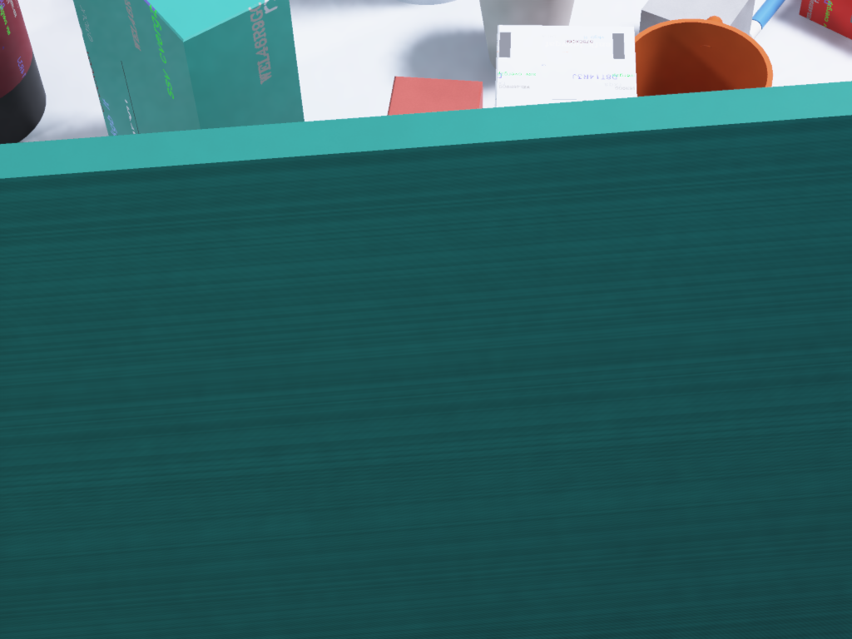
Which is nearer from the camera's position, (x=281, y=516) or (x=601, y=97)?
(x=601, y=97)

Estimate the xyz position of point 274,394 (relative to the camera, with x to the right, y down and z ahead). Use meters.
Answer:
(-0.075, 0.037, 0.806)

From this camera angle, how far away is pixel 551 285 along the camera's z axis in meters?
0.754

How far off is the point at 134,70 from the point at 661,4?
32.8 centimetres

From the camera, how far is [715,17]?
932 mm

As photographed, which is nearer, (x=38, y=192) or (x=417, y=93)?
(x=38, y=192)

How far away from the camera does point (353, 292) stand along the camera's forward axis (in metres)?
0.748

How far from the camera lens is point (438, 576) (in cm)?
96.2

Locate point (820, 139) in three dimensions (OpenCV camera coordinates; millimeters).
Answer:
(167, -76, 690)

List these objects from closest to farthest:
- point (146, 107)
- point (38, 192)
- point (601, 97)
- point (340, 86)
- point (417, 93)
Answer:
point (38, 192) → point (601, 97) → point (146, 107) → point (417, 93) → point (340, 86)

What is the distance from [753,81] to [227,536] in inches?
15.31

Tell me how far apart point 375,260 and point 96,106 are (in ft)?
1.207

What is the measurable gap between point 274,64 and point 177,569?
0.300 meters

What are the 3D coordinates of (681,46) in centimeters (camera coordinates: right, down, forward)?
(14.5, -15.5, 92.2)

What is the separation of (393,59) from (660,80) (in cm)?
19.2

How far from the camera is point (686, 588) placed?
0.997m

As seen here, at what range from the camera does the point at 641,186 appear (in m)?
0.705

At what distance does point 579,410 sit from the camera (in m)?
0.837

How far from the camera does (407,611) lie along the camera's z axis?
99.4cm

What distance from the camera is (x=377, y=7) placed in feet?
3.536

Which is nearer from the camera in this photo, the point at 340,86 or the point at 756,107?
the point at 756,107

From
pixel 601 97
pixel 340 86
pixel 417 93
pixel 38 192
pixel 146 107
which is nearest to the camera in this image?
pixel 38 192
